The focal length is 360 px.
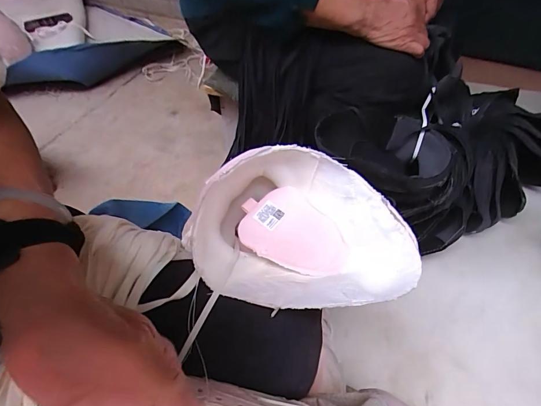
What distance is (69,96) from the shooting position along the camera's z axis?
127.9cm

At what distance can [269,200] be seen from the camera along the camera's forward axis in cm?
37.3

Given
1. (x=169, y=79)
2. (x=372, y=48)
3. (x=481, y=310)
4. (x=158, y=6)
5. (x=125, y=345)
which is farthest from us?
(x=158, y=6)

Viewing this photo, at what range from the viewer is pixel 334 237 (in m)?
0.335

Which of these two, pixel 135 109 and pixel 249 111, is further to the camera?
pixel 135 109

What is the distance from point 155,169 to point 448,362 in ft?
2.864

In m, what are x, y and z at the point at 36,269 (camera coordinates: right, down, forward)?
(-0.134, 0.039, 0.215)

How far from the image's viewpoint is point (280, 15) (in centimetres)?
56.7

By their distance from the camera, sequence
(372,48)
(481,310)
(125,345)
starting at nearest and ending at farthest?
(125,345) < (372,48) < (481,310)

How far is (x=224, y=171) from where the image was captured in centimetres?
32.4

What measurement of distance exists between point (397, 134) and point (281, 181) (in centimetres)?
33.5

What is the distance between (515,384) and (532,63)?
1.267 m

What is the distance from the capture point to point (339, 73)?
603 millimetres

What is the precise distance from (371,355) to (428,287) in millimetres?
180

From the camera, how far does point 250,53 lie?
0.687 metres

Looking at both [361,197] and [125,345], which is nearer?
[125,345]

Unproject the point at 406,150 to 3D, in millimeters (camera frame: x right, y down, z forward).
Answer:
(247, -93, 629)

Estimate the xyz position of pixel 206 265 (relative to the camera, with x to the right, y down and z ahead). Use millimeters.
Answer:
(-57, 58, 327)

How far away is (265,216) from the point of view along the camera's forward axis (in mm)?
366

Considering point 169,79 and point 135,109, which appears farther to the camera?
point 169,79

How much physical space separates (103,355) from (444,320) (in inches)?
24.96

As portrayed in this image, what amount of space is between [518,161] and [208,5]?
2.363 feet

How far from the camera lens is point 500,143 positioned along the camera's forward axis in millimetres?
730
